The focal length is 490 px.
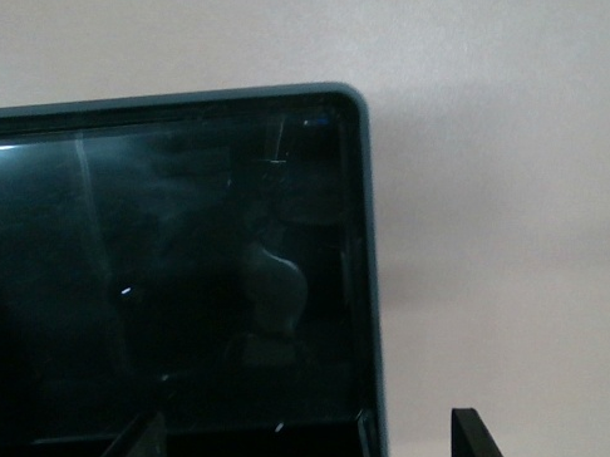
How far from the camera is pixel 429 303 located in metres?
0.33

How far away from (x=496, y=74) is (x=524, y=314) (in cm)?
16.4

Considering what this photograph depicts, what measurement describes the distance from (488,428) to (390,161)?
0.711ft

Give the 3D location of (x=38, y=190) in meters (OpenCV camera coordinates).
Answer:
(-0.169, -0.024, 0.322)

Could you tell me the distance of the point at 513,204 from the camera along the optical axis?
12.26 inches

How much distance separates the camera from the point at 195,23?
0.30 meters

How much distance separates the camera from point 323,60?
0.975 feet

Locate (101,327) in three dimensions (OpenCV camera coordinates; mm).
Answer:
(-139, 68, 341)

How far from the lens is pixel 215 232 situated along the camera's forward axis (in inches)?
12.72

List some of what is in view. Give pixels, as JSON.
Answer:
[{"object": "box", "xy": [363, 251]}]

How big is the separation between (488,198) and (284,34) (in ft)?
0.54

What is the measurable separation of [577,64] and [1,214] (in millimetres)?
376

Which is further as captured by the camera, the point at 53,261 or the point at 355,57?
the point at 53,261

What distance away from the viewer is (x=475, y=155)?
12.02 inches

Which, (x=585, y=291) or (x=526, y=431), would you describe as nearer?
(x=585, y=291)

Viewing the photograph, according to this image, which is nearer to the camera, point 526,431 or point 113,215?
point 113,215

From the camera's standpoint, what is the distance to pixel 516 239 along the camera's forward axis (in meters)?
0.32

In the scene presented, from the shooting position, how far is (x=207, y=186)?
1.038 ft
